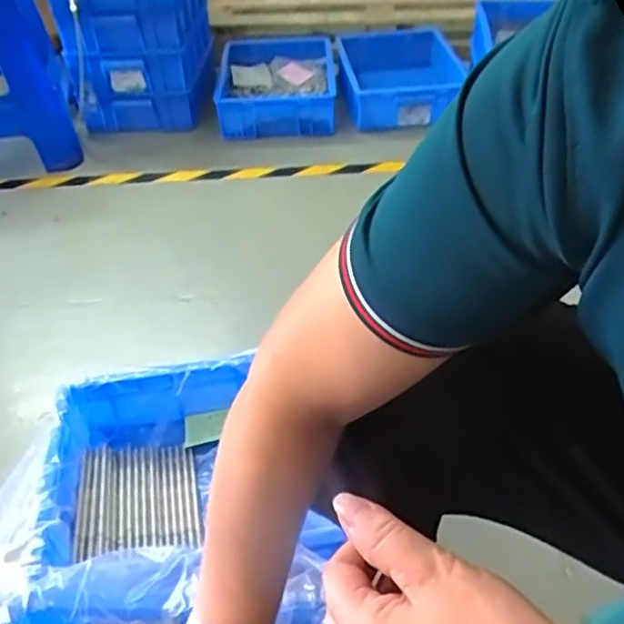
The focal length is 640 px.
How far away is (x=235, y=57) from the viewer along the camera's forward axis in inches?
65.95

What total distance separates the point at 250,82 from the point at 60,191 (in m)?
0.558

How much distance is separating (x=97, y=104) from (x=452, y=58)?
0.926m

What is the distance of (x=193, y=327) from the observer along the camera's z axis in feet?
3.890

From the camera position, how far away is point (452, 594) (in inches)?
10.45

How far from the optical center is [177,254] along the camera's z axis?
1.305 meters

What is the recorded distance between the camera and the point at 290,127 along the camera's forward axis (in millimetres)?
1519

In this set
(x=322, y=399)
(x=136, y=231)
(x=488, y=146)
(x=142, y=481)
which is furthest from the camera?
(x=136, y=231)

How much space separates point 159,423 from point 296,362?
668 millimetres

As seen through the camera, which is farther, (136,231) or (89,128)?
(89,128)

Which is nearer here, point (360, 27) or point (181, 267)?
point (181, 267)

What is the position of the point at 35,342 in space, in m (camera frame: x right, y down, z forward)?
(-0.502, 0.055, 1.172)

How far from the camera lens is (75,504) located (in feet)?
2.672

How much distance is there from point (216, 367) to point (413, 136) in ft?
2.868

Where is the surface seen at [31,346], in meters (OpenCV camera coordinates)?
(-0.507, 0.062, 1.165)

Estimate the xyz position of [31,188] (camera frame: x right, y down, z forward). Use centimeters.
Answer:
(-71.1, -31.2, 163.4)

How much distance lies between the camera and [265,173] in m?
1.525

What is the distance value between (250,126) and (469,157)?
4.317 ft

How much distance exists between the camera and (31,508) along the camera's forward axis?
804 millimetres

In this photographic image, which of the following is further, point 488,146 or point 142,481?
point 142,481

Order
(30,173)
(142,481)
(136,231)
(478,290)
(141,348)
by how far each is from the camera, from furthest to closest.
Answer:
(30,173) > (136,231) > (141,348) > (142,481) > (478,290)

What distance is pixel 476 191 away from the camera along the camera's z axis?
278 mm

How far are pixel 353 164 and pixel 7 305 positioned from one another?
0.798 m
